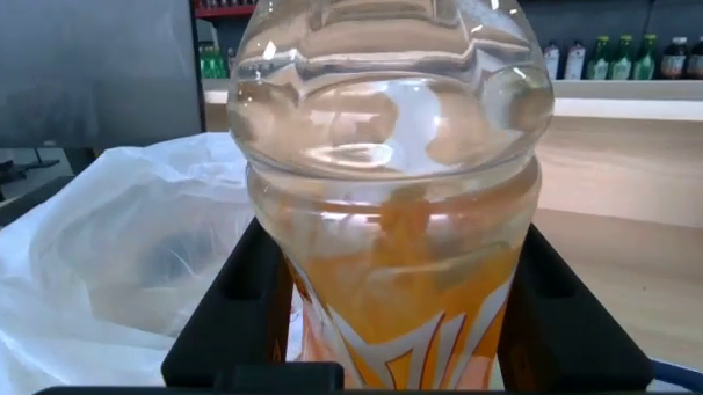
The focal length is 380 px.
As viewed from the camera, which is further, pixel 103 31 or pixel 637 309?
pixel 103 31

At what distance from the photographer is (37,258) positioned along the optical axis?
0.966 ft

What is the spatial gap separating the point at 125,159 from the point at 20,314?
0.145 metres

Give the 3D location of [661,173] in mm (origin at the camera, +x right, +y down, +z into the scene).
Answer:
(379, -30, 458)

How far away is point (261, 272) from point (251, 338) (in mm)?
19

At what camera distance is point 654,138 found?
17.52 inches

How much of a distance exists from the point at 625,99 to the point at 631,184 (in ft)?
0.519

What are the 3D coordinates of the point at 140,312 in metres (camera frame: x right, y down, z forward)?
(-0.204, 0.112, 0.367)

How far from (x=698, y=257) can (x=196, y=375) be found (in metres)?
0.537

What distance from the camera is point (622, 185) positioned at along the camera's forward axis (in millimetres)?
482

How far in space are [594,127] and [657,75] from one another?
1396 mm

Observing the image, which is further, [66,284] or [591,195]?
[591,195]

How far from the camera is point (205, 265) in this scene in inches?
17.07

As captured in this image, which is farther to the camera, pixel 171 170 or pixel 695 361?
pixel 171 170

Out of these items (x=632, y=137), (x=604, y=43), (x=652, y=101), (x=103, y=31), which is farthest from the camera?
(x=604, y=43)

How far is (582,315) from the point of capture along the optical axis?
75 mm

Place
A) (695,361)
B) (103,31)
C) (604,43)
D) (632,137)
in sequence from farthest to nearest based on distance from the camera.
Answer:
(604,43)
(103,31)
(632,137)
(695,361)

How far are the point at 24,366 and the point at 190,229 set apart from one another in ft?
0.648

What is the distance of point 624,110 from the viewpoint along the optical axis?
0.370m

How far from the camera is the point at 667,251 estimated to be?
0.424 metres

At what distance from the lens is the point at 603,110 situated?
14.88 inches

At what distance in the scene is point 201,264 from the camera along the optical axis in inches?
17.03

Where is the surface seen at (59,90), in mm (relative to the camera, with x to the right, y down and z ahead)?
(-439, -161, 573)
